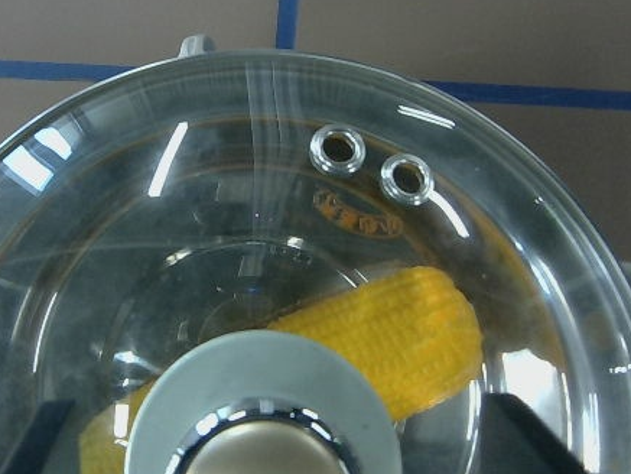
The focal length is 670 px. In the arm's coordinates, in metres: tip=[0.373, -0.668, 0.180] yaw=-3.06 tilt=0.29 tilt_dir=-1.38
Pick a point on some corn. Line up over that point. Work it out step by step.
Corn: pixel (394, 331)
Spot straight below the gripper: (274, 411)
Gap right in the picture ≈ 0.046 m
Gap up in the picture ≈ 0.013 m
Picture right, in the arm's axes = (cos(yaw), sin(yaw)) = (cos(-3.06), sin(-3.06)) = (-0.997, -0.082)
Picture up, in the arm's axes = (-sin(yaw), cos(yaw)) = (0.082, -0.997)
Move = gap right * picture right + gap up * picture up = 0.046 * (-0.997, -0.082) + 0.013 * (0.082, -0.997) = (-0.045, -0.017) m
Goal = tip + move = (0.373, -0.668) + (-0.045, -0.017) = (0.328, -0.685) m
Distance to move = sqrt((-0.045)^2 + (-0.017)^2) = 0.048 m
Lined up to begin with (within 0.02 m)? 0.048 >= 0.02, so no
